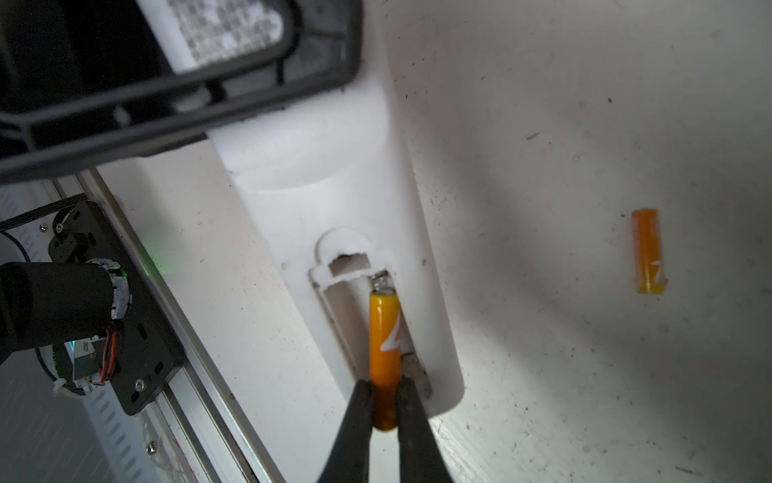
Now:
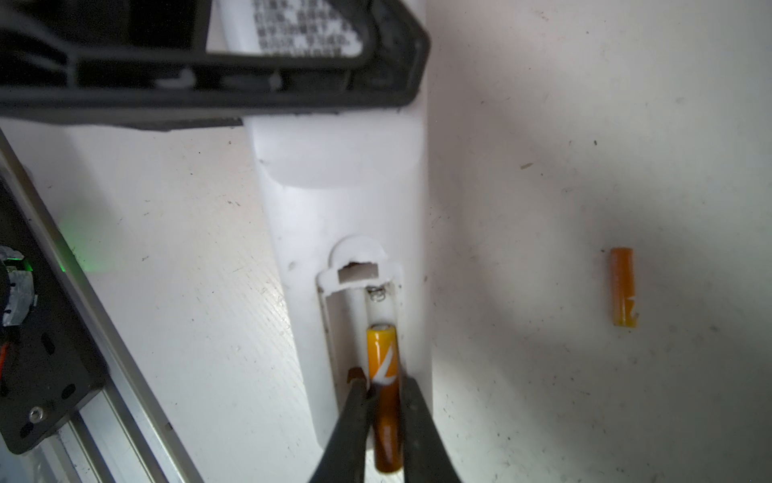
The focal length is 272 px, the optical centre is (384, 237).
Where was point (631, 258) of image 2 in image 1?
[656, 219]
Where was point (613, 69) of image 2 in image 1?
[629, 14]
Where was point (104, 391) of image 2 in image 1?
[183, 368]
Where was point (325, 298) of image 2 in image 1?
moved
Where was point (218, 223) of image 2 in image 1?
[254, 226]
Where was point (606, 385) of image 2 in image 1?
[632, 355]
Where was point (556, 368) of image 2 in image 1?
[574, 339]
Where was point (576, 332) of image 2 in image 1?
[595, 302]
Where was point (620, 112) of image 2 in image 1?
[639, 61]
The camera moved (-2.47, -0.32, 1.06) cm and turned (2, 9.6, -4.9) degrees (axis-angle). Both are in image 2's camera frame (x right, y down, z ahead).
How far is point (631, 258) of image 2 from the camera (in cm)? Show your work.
In image 1: (656, 219)
Lens distortion: small
With the camera's turn undone = (656, 219) rotated by (-2, -9.6, 4.9) degrees = (577, 249)
Shift in x = 577 − 631 = -54 px
Pixels from centre = 577 − 384 = 193 px
Depth = (focal length × move right − pixels from centre × move ahead) / shift = (272 × (-2.47) − 193 × 1.06) / (-54) = (-671.84 − 204.58) / (-54) = -876.42 / (-54) = 16.2 cm
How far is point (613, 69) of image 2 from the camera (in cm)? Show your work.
In image 1: (629, 14)
Lens distortion: small, but non-square pixels can throw off triangulation
Depth by eye ≈ 18.4 cm
